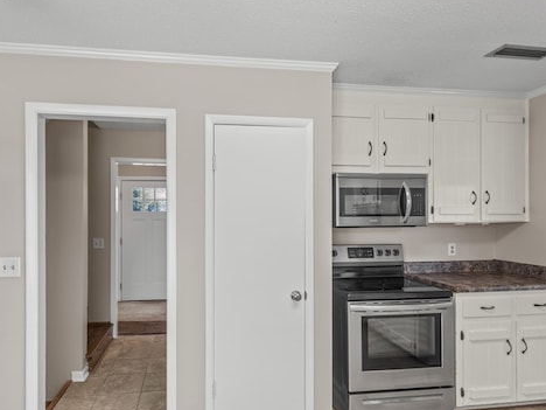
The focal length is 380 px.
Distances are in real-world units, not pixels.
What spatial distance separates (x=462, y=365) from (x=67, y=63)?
334 cm

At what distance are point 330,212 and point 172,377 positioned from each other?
150 centimetres

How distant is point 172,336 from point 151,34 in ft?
5.95

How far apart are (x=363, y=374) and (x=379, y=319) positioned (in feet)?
1.24

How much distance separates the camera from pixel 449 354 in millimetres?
2736

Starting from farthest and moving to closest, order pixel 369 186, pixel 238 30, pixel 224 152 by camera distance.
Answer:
pixel 369 186 → pixel 224 152 → pixel 238 30

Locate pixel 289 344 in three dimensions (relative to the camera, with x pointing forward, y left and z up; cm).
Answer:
(253, -11, -93)

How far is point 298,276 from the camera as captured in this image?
8.38 feet

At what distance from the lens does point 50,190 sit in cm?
317

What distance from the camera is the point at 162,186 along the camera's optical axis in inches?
234

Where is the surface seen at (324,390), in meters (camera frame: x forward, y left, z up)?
(2.57, -0.34, -1.25)

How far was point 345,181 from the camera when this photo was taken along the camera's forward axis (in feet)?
9.48

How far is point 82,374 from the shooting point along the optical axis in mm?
3123

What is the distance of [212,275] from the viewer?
2410 millimetres

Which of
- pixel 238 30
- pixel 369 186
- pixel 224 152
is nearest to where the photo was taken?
pixel 238 30

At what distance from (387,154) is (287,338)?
5.23ft

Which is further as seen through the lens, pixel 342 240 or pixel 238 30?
pixel 342 240

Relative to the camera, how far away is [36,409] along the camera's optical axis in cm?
212

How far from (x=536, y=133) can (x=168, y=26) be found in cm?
302

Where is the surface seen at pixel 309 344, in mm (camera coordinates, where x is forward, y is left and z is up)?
(2541, -239, -928)

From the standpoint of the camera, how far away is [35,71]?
2.19m

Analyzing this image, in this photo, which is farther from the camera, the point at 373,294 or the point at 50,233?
the point at 50,233

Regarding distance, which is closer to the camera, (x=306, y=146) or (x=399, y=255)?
(x=306, y=146)
